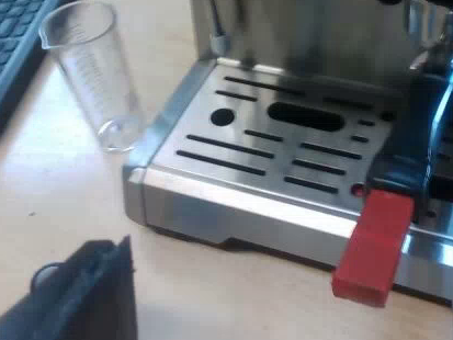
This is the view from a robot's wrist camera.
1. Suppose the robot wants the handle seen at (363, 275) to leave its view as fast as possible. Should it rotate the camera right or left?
Left
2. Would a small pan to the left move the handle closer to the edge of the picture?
Yes
